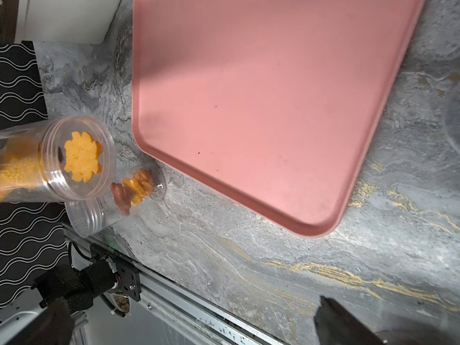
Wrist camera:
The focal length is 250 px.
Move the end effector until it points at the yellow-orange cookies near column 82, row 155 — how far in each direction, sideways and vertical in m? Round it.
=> 0.09 m to the left and 0.01 m up to line up with the yellow-orange cookies near column 82, row 155.
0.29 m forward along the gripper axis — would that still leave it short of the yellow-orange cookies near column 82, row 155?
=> no
